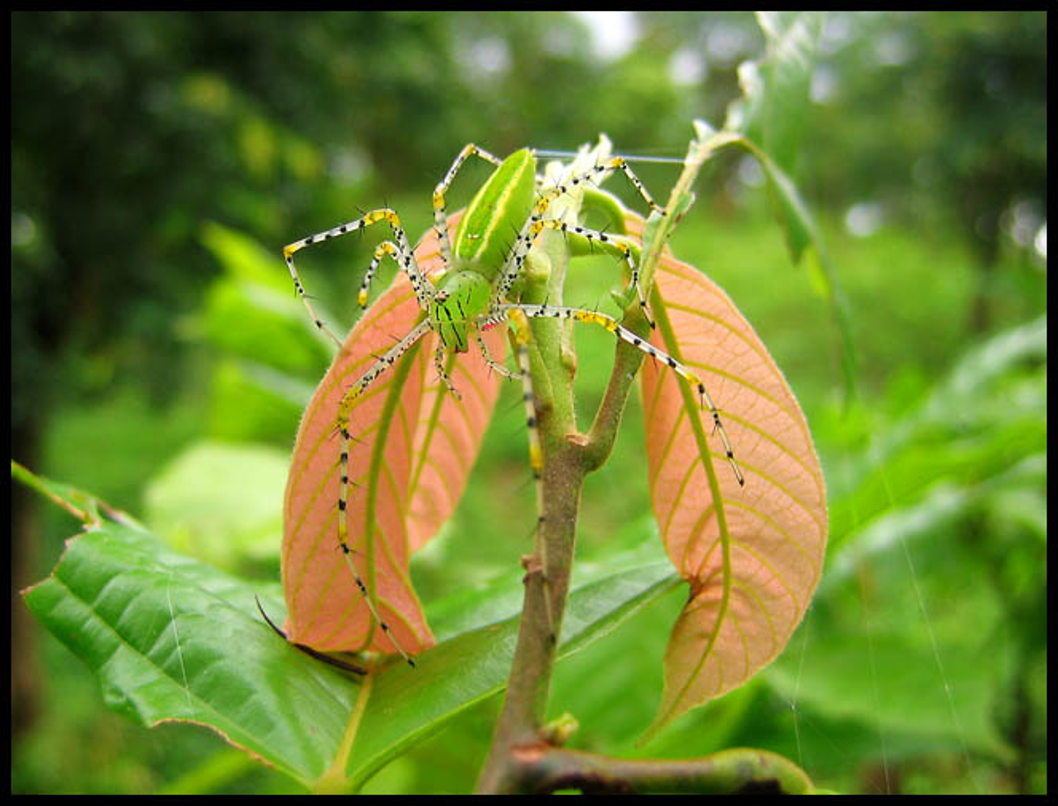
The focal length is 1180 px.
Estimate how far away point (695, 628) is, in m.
0.105
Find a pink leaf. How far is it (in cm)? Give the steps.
Position in the image: (709, 500)
Edge pixels: (705, 276), (743, 682)
Apparent size = √((743 − 705)² + (682 − 276)²) = 408 px
Real size ≈ 3.7 cm
Depth = focal length × real size ÷ apparent size = 1180 × 3.7 ÷ 408 = 10.7 cm
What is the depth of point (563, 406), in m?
0.096
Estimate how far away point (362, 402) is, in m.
0.107
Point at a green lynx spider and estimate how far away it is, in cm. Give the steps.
Position in the image: (485, 292)
Edge pixels: (341, 550), (609, 158)
Apparent size = √((609 − 341)² + (550 − 158)²) = 475 px
Real size ≈ 4.5 cm
Depth = focal length × real size ÷ apparent size = 1180 × 4.5 ÷ 475 = 11.2 cm
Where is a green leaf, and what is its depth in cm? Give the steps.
Position in the image: (266, 679)
Edge pixels: (47, 626), (668, 588)
Apparent size = √((668 − 47)² + (626 − 588)²) = 622 px
Real size ≈ 5.6 cm
Depth = focal length × real size ÷ apparent size = 1180 × 5.6 ÷ 622 = 10.6 cm
